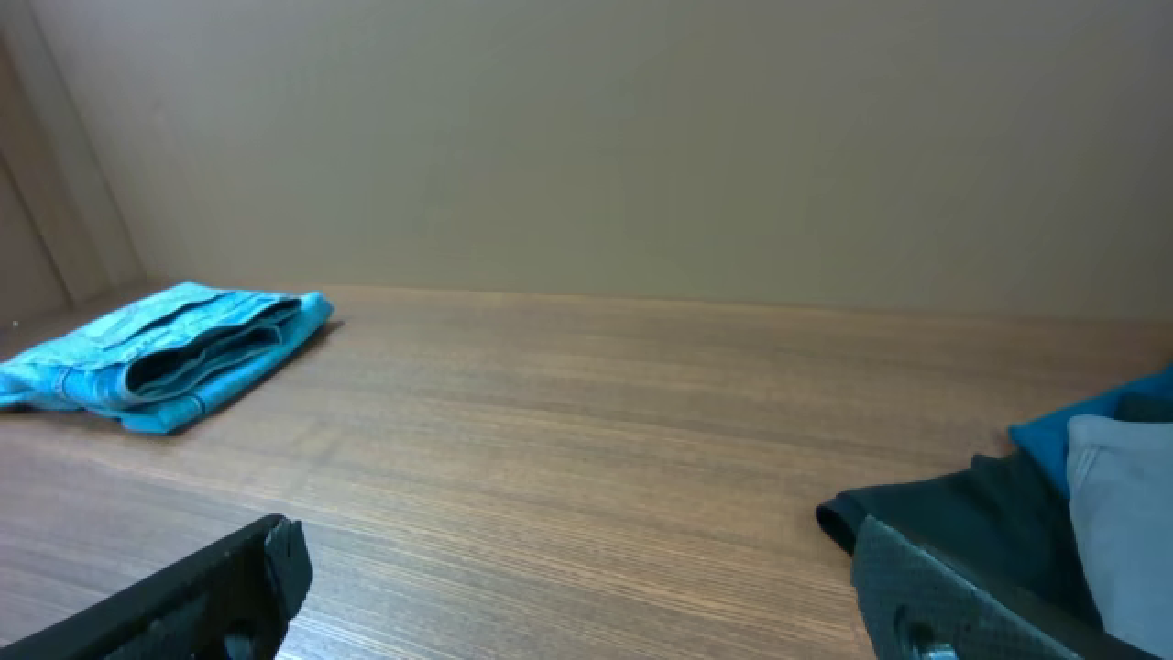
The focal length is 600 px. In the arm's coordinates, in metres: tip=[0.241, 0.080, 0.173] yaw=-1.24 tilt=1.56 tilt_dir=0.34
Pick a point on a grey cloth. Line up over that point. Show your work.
Grey cloth: pixel (1122, 450)
Spot straight below the gripper: below the picture
Error right in the picture ~ 0.287 m
Error up in the picture ~ 0.201 m
Picture right, in the arm's axes = (cos(yaw), sin(yaw)) = (cos(-1.24), sin(-1.24)) = (0.325, -0.946)
Picture up, in the arm's axes = (-sin(yaw), cos(yaw)) = (0.946, 0.325)
Move = error right * picture right + error up * picture up = 0.287 * (0.325, -0.946) + 0.201 * (0.946, 0.325) = (0.283, -0.206) m
New position = tip + move = (0.241, 0.080) + (0.283, -0.206) = (0.524, -0.126) m
Length of the move = sqrt(0.283**2 + (-0.206)**2) = 0.350 m
Already lined up (within 0.02 m)? 0.350 >= 0.02, so no
